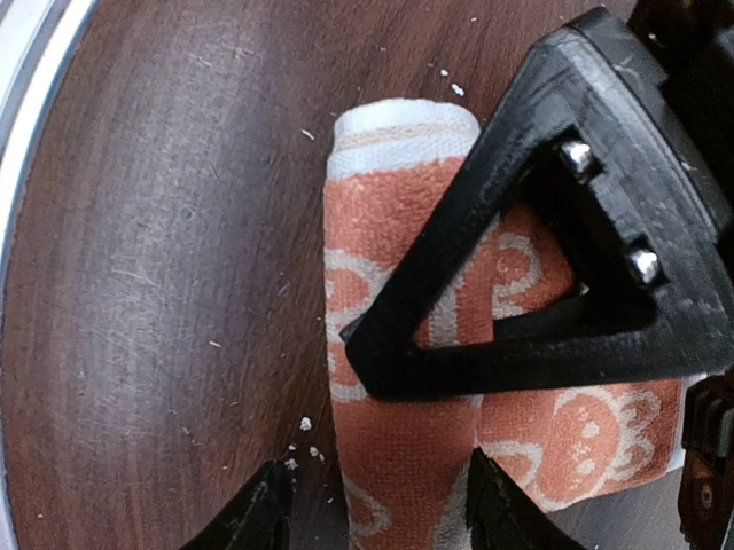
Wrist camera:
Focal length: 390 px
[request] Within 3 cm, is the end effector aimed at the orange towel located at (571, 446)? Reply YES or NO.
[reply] NO
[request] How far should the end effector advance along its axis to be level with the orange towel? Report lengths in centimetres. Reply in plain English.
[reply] About 1.9 cm, forward only.
